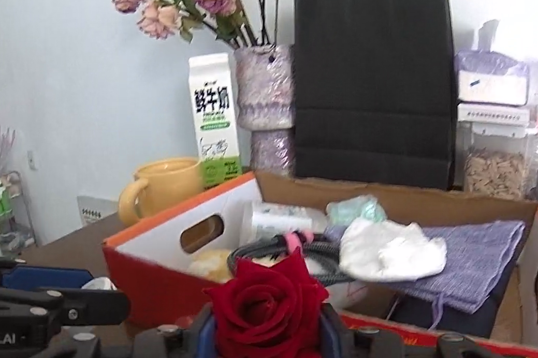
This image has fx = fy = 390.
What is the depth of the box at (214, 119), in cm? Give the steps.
True size ≈ 7.1 cm
Edge pixels: (194, 122), (235, 117)
Size in the image = √((235 - 194)² + (122 - 117)²) = 41 px
Depth = focal length × true size / size in the image = 390 × 7.1 / 41 = 67.5 cm
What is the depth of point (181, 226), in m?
0.355
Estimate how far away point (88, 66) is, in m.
1.040
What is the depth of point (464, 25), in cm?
50.8
